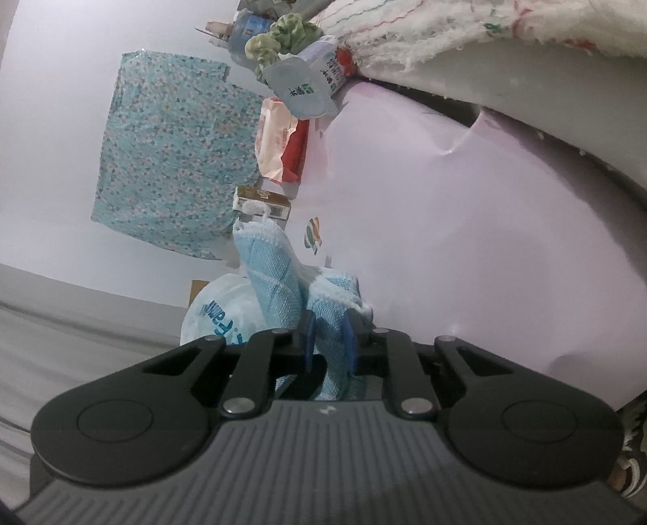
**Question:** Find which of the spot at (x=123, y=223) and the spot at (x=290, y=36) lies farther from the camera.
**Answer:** The spot at (x=123, y=223).

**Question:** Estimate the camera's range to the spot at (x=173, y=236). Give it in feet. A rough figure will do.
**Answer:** 6 ft.

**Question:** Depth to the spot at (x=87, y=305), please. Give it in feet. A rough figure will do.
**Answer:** 5 ft.

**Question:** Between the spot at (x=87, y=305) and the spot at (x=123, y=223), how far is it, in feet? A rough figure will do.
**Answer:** 2 ft.

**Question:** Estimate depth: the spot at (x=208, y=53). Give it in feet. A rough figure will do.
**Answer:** 4 ft.

